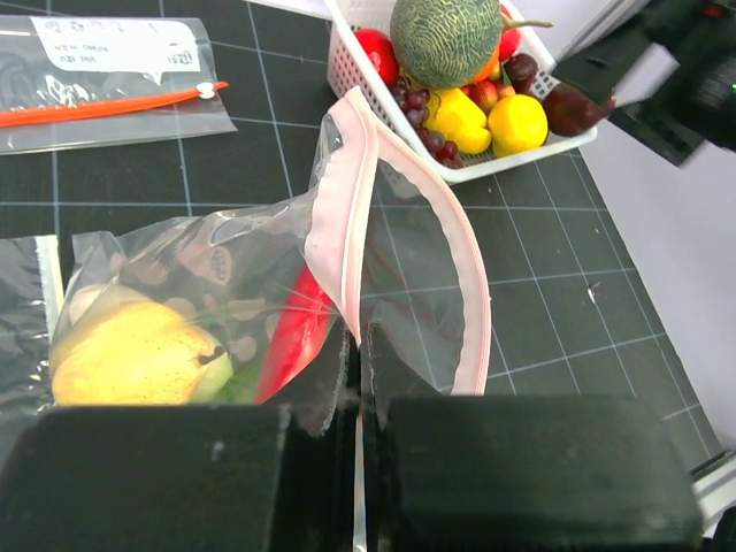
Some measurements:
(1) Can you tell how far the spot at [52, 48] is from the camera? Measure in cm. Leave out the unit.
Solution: 40
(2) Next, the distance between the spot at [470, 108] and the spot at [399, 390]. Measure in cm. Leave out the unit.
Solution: 53
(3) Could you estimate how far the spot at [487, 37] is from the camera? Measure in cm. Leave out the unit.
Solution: 45
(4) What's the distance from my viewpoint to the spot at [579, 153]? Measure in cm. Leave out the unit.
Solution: 78
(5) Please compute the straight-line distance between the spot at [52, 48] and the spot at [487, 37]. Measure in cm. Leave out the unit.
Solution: 41
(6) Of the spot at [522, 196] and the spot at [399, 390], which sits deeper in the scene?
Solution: spot at [522, 196]
